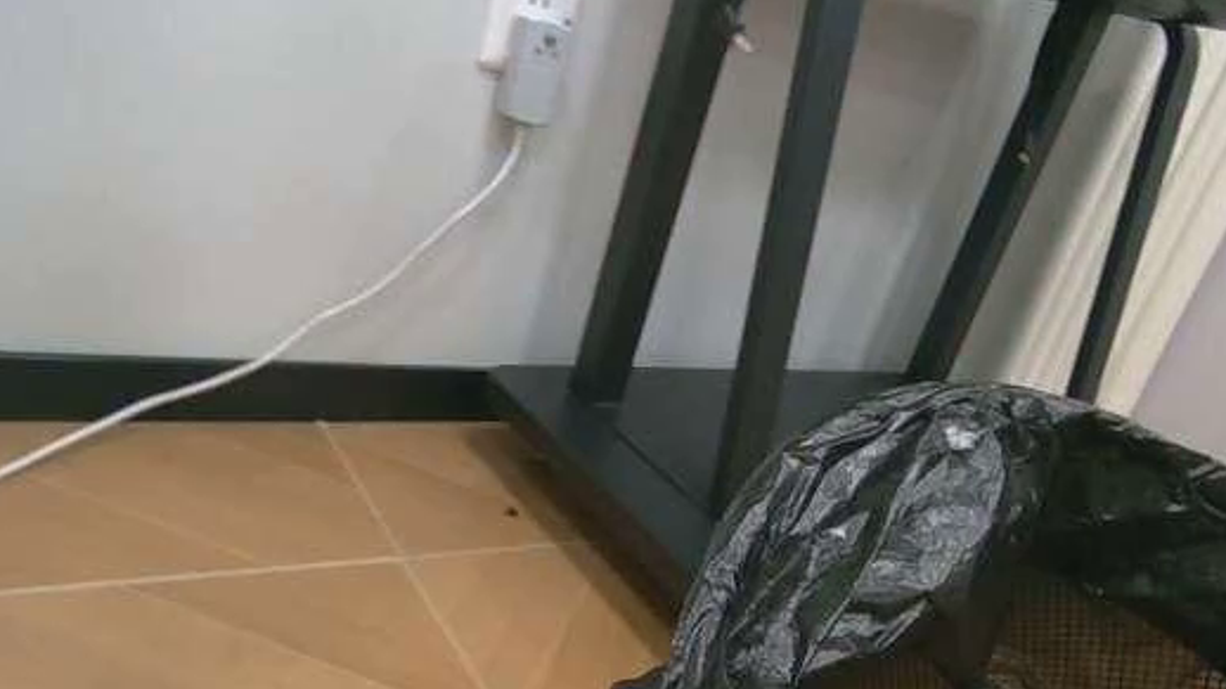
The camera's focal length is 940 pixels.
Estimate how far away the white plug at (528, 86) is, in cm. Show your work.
Actual span ≈ 8.9 cm
Edges: (520, 124), (544, 17)
Span in pixels = sqrt((544 - 520)^2 + (124 - 17)^2) = 110 px
Depth = focal length * actual span / span in pixels = 940 * 8.9 / 110 = 76.1 cm
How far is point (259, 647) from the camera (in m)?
0.615
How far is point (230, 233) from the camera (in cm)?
77.4
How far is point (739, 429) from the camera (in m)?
0.732
